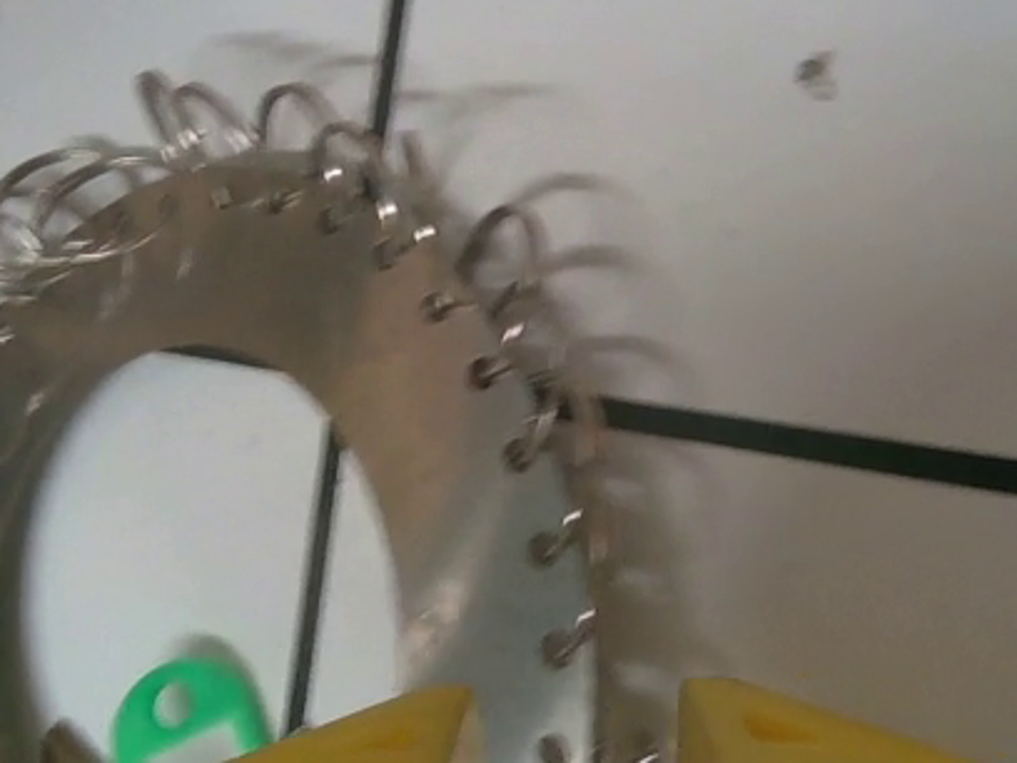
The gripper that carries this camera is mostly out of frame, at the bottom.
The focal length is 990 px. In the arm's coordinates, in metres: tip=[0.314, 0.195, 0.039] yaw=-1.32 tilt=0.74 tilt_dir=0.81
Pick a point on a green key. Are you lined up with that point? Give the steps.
Green key: pixel (185, 721)
Spot straight below the gripper: (677, 686)
Offset right in the image: about -0.077 m
Offset up in the image: about -0.009 m
Image right, in the arm's axes = (cos(yaw), sin(yaw)) = (cos(-1.32), sin(-1.32)) = (0.248, -0.969)
Image up, in the arm's axes = (-sin(yaw), cos(yaw)) = (0.969, 0.248)
Move = offset right * image right + offset up * image up = -0.077 * (0.248, -0.969) + (-0.009) * (0.969, 0.248) = (-0.028, 0.072) m
Target = tip + move = (0.314, 0.195) + (-0.028, 0.072) = (0.286, 0.267) m
Length of the move = sqrt((-0.028)^2 + 0.072^2) = 0.077 m
Lined up (within 0.02 m)? 0.077 >= 0.02, so no
